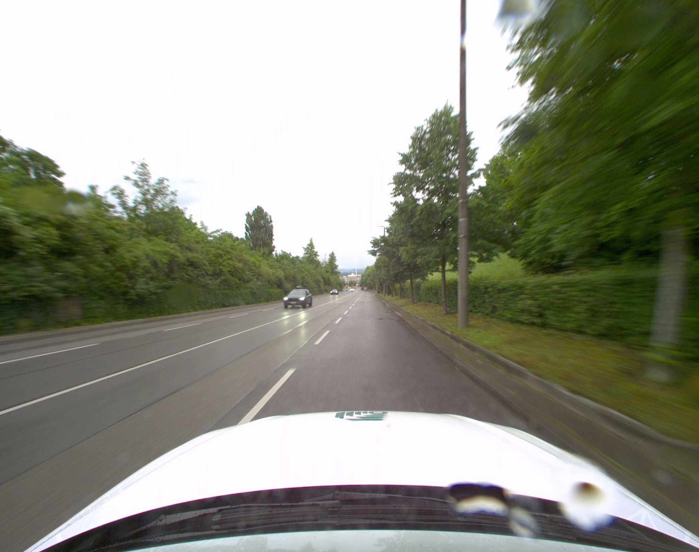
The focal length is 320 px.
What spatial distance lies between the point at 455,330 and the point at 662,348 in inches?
214

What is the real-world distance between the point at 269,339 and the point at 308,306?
67.3ft

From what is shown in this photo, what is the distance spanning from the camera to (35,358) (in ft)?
25.5

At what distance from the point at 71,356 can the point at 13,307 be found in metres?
5.61

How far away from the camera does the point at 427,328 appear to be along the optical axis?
442 inches

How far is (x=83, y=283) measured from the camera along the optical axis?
13779 millimetres

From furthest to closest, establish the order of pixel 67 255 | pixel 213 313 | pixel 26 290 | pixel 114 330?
pixel 213 313 > pixel 67 255 > pixel 114 330 > pixel 26 290

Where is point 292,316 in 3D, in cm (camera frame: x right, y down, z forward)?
(-341, 244, 1932)

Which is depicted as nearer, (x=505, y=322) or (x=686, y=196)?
(x=686, y=196)

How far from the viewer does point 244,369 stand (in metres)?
6.37

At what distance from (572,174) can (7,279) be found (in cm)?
1550

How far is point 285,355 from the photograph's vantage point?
7725 mm

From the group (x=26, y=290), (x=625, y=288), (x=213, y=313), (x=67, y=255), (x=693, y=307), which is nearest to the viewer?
(x=693, y=307)

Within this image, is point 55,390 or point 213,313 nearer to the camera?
point 55,390

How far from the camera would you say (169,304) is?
761 inches

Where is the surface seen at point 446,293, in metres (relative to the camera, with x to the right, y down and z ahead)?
(4.65, 0.88, 15.30)

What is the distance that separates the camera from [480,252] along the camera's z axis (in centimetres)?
1167

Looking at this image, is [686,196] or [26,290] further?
[26,290]

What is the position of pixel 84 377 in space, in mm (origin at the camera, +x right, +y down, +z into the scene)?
(-4782, 1828, 5868)

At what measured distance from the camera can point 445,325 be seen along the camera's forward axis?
1016 centimetres

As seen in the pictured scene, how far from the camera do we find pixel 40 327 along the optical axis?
38.8ft

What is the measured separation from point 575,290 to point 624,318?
1050 millimetres

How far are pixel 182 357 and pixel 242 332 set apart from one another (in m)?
4.36
